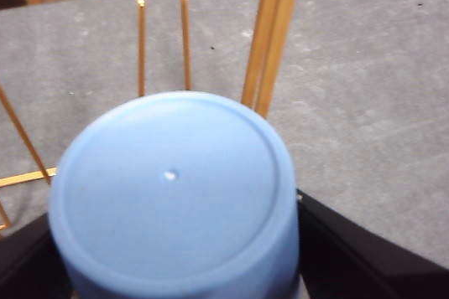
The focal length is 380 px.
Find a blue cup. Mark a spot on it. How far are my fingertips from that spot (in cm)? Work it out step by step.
Where the fingertips would meet: pixel (188, 200), depth ≈ 13.3 cm
Blue cup: pixel (174, 219), depth ≈ 8.1 cm
Forward = object depth - fingertip depth = 8.1 - 13.3 = -5.2 cm
Right of the fingertips ≈ -0.3 cm
Down from the fingertips ≈ -0.7 cm
Total distance = √(forward² + right² + down²) = √((-5.2)² + (-0.3)² + (-0.7)²) = 5.3 cm
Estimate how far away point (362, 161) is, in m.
0.276
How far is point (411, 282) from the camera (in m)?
0.070
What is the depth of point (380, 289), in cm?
7.9
